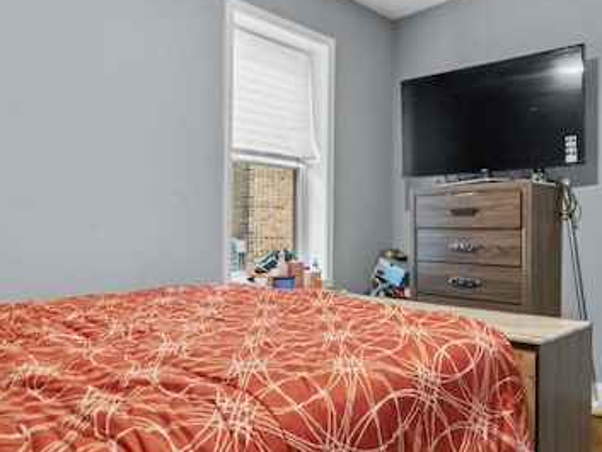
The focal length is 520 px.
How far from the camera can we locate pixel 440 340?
1.17 m

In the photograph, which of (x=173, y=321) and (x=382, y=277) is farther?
(x=382, y=277)

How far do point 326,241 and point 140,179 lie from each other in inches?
51.3

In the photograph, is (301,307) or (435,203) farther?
(435,203)

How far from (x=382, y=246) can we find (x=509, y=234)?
4.08 feet

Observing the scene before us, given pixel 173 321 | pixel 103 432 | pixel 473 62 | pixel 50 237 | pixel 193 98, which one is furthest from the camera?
pixel 473 62

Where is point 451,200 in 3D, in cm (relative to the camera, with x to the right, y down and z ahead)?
(88, -15, 296)

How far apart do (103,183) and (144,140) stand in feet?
0.94

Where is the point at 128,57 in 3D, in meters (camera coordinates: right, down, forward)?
(-0.78, -0.78, 2.51)

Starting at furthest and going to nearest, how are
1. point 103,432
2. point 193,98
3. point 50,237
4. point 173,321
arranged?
1. point 193,98
2. point 50,237
3. point 173,321
4. point 103,432

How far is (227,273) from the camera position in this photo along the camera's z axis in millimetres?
2853

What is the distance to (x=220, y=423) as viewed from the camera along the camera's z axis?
0.74 m

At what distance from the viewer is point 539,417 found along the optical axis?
1284 mm

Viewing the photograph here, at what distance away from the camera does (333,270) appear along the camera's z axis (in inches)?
136

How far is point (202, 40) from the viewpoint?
277cm

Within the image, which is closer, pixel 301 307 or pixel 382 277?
pixel 301 307

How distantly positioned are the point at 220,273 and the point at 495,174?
5.90ft

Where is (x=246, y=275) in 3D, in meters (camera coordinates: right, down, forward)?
(-0.32, 0.30, 3.21)

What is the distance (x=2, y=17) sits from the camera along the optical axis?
2.15m

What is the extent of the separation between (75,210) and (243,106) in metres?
1.20

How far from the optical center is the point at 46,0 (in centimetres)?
227

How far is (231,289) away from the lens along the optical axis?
6.81ft

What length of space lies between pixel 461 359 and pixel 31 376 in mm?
842
